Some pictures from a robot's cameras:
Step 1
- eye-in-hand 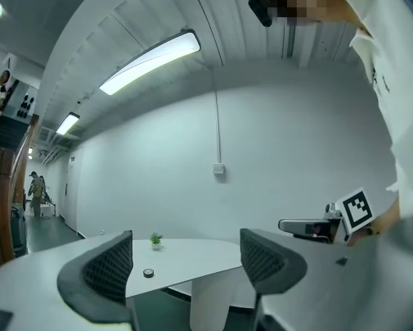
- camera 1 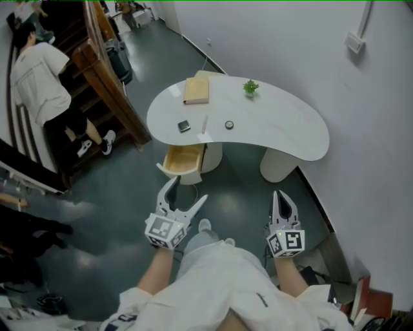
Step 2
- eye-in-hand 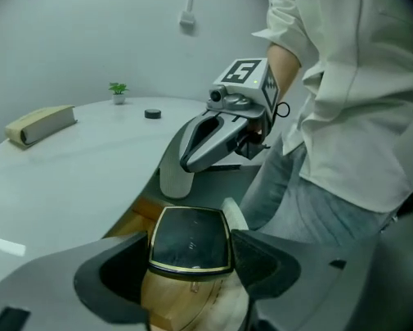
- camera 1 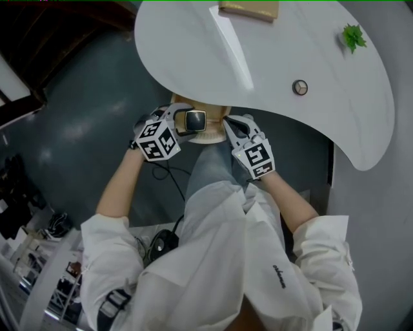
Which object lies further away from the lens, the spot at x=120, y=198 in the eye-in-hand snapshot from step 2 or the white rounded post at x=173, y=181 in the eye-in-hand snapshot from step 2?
the white rounded post at x=173, y=181 in the eye-in-hand snapshot from step 2
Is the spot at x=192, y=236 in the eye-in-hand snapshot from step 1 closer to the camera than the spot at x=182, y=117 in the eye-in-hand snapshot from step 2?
no
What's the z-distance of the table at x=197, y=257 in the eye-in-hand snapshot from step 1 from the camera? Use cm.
roughly 64.0 centimetres
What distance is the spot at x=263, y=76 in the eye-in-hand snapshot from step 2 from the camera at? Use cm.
roughly 13.8 centimetres
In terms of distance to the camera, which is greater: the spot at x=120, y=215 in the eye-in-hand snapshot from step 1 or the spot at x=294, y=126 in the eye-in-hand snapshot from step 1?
the spot at x=120, y=215 in the eye-in-hand snapshot from step 1
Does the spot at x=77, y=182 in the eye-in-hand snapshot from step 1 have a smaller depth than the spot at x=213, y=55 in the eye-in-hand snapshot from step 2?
no
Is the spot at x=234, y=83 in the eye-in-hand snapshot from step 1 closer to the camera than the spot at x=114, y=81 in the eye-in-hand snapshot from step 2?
no
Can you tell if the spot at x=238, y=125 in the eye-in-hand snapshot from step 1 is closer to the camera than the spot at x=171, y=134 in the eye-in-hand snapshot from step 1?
yes
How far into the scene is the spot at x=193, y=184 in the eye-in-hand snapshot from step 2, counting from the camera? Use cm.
roughly 122.9 centimetres
